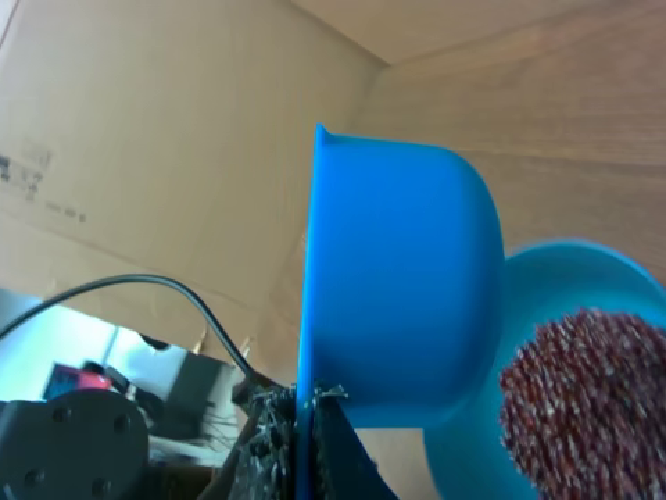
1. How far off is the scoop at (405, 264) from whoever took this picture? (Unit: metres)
About 0.101 m.
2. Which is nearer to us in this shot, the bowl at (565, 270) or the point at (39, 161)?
The bowl at (565, 270).
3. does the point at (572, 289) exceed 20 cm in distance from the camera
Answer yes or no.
Yes.
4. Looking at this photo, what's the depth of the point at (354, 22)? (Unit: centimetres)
About 79.3 cm.
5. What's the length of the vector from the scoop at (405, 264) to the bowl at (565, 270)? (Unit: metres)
About 0.207 m.
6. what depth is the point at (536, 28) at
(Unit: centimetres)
About 53.6 cm.
